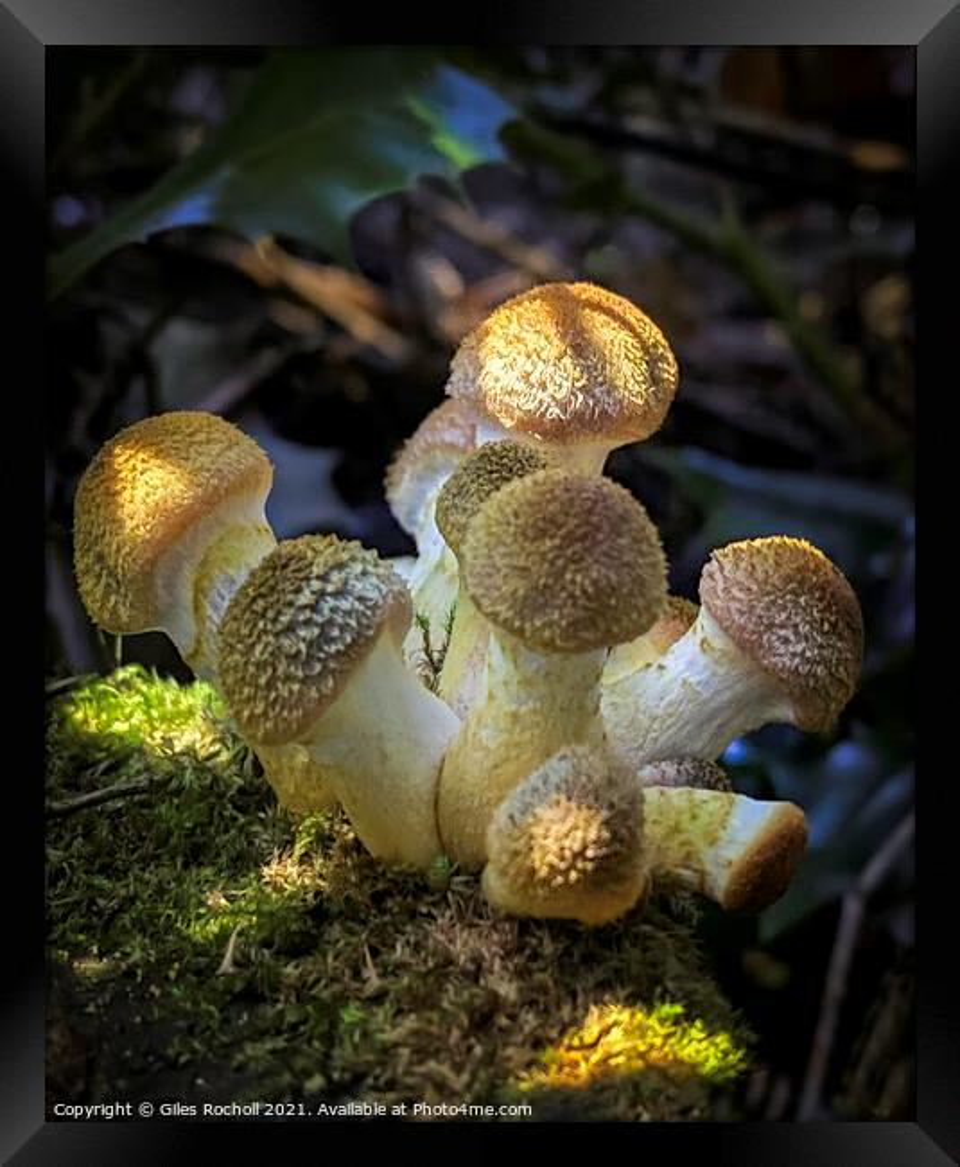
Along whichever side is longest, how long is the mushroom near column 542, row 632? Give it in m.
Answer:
0.051
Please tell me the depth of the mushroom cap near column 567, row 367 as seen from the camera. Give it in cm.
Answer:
25.8
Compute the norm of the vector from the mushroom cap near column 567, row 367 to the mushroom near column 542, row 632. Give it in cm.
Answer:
4.9
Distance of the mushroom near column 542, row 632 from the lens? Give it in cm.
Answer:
22.6
